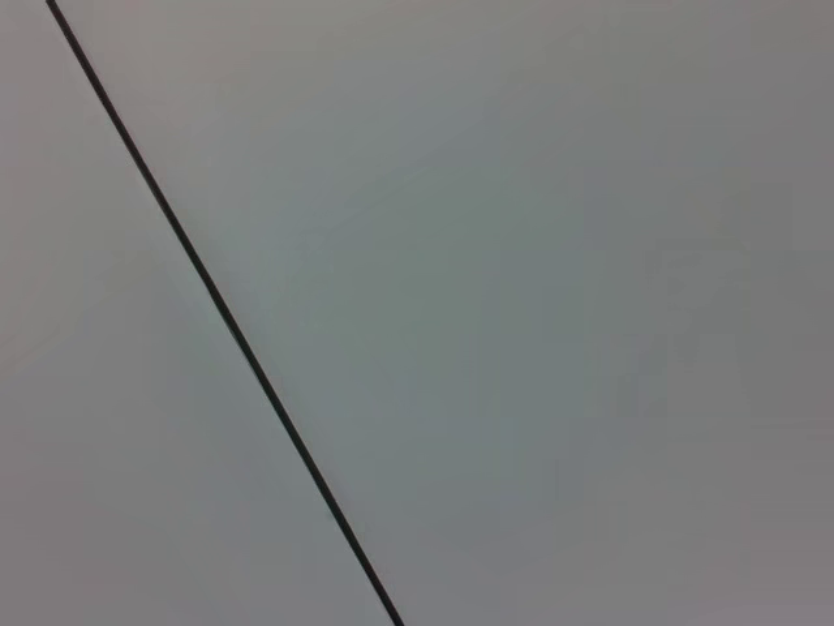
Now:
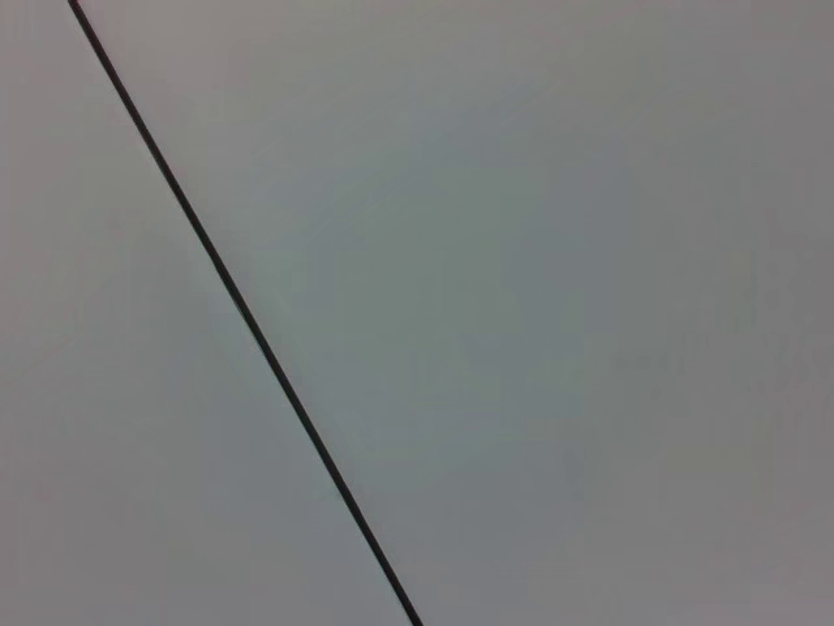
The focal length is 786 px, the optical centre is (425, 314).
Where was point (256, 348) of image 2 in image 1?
[244, 364]
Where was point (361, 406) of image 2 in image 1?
[351, 421]
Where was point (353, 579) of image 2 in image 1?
[343, 596]
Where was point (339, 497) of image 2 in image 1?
[329, 513]
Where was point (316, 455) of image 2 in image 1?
[305, 471]
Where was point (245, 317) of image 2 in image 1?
[234, 333]
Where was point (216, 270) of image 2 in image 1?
[205, 286]
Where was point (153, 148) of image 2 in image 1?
[141, 164]
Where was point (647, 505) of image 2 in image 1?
[637, 518]
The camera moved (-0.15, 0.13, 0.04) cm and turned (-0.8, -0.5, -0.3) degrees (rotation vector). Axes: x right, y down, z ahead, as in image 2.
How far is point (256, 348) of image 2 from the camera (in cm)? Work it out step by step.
Match in image 1: (244, 364)
Lens distortion: small
With the camera's turn undone = (244, 364) rotated by (0.8, 0.5, 0.3) degrees = (251, 352)
Disparity in x = 251 - 256 = -5 px, too small to triangulate
Estimated depth ≈ 32.5 cm
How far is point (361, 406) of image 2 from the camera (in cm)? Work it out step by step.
Match in image 1: (351, 421)
Lens distortion: small
With the camera's turn undone = (351, 421) rotated by (0.8, 0.5, 0.3) degrees = (358, 409)
Disparity in x = 358 - 361 = -3 px, too small to triangulate
Estimated depth ≈ 32.4 cm
